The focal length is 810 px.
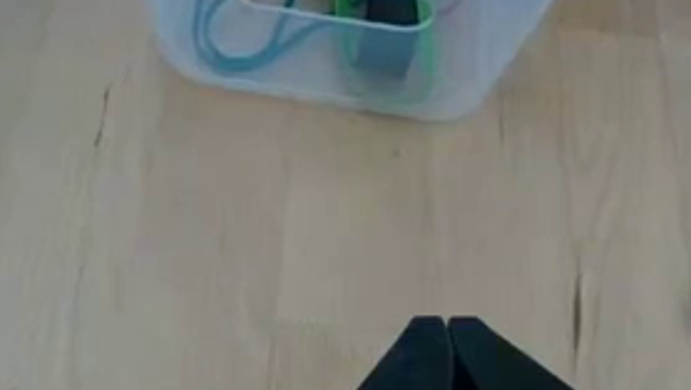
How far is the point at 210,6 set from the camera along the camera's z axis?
0.250m

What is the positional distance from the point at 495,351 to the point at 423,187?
7.36 inches

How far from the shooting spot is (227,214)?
26.5cm

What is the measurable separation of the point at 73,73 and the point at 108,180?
46 millimetres

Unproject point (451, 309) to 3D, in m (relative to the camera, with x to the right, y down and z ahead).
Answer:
(0.034, 0.037, 0.258)

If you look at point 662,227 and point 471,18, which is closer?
point 471,18

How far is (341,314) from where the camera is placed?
252mm

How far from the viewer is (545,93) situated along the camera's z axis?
1.000 ft

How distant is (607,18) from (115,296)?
220mm

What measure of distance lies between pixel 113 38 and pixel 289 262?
10.8 centimetres

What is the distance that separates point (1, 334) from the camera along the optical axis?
23.7 centimetres

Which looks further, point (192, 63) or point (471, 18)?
point (192, 63)

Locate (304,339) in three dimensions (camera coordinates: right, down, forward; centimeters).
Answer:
(-1.3, 4.4, 24.7)

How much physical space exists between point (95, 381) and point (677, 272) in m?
0.193

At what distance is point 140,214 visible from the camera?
0.261 m

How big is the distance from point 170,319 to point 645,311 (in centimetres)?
15.4

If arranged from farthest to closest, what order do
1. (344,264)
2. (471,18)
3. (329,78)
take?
(329,78) > (344,264) > (471,18)

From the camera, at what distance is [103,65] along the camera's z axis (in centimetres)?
28.7

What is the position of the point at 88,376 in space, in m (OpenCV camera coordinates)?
(-0.075, 0.053, 0.234)

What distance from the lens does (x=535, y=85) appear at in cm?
30.5

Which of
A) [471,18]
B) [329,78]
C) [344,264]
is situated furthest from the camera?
[329,78]

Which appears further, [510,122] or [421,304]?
[510,122]

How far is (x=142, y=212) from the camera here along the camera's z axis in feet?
0.858
